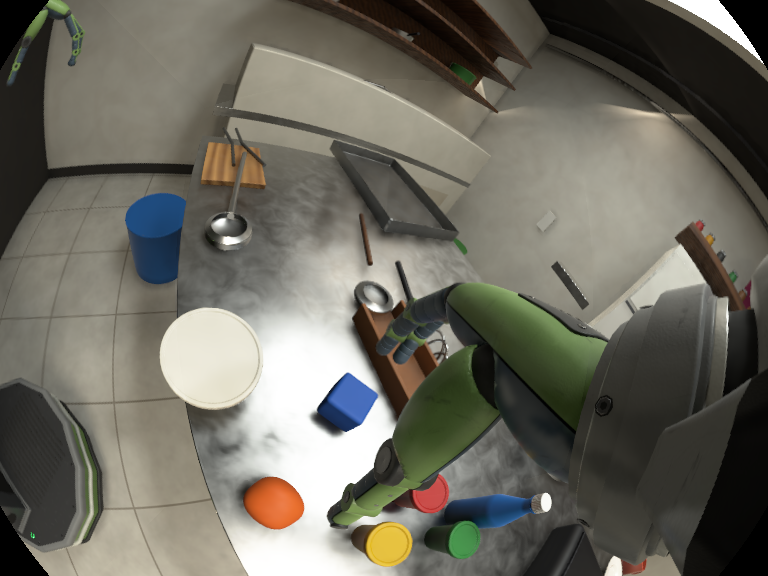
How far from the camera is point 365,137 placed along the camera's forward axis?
58.69 inches

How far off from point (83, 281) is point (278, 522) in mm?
1641

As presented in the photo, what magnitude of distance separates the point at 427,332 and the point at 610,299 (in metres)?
2.457

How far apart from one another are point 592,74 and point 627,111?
1.838 feet

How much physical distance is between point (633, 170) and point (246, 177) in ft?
9.053

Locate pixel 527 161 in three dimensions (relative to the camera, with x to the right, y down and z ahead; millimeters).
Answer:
(1471, -1297, 2241)

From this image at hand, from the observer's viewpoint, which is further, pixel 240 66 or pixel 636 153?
pixel 636 153

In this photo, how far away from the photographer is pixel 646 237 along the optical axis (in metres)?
1.420

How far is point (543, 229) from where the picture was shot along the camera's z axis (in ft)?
7.093

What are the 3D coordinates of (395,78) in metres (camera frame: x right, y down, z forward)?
(0.101, -1.838, 1.829)

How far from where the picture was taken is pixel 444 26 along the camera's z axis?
1.184 meters

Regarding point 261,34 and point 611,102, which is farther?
point 611,102

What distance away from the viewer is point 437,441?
75 mm

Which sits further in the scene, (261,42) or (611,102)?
(611,102)

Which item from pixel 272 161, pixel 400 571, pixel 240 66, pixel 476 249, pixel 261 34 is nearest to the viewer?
pixel 400 571

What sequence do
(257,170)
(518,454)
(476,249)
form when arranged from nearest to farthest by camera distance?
(518,454)
(257,170)
(476,249)

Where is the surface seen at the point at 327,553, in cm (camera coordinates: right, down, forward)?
(-7.3, 34.5, 21.6)

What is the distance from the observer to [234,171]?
1.961ft

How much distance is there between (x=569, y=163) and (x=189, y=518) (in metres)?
3.513

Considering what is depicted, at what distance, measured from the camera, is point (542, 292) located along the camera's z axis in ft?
7.384

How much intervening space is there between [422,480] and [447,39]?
8.361ft

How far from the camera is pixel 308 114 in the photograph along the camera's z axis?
1208mm

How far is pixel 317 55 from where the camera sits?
4.666ft
